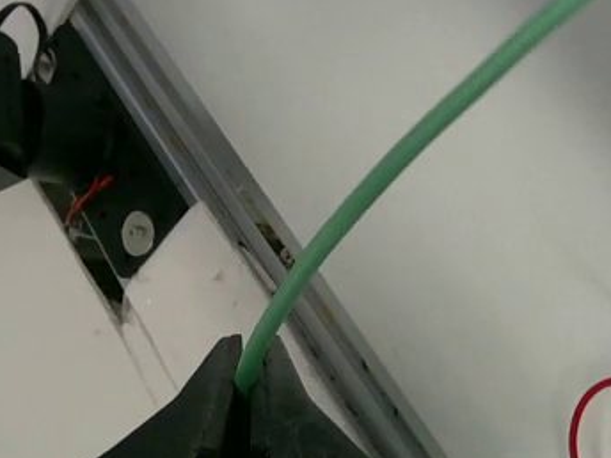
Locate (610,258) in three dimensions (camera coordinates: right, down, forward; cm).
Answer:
(12.4, 1.2, 28.9)

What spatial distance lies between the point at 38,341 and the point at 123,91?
20.0 cm

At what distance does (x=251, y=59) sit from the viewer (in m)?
0.413

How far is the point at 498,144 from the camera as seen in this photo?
321mm

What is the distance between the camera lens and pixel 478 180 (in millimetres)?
325

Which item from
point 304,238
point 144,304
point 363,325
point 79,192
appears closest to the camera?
point 363,325

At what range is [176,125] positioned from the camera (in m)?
0.444

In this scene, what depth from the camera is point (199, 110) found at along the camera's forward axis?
434mm

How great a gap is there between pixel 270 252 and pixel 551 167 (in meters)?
0.157

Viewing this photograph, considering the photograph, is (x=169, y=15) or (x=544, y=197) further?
(x=169, y=15)

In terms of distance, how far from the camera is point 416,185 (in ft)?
1.127

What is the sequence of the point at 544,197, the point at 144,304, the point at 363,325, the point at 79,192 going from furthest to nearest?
the point at 79,192 → the point at 144,304 → the point at 363,325 → the point at 544,197

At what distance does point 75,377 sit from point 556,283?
1.112 ft

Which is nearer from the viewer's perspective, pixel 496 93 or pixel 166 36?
pixel 496 93

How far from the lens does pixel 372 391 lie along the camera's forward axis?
347mm

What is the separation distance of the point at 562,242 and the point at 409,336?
8.4cm

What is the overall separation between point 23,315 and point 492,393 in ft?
1.220

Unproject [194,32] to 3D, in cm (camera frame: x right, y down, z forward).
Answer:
(-7.0, -12.3, 44.3)

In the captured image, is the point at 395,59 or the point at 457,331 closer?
the point at 457,331

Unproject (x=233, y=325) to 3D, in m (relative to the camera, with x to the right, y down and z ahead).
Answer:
(-0.041, 0.056, 0.402)

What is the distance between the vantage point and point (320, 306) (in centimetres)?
36.9

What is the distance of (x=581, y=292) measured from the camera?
0.966 ft

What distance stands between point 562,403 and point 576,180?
3.71 inches
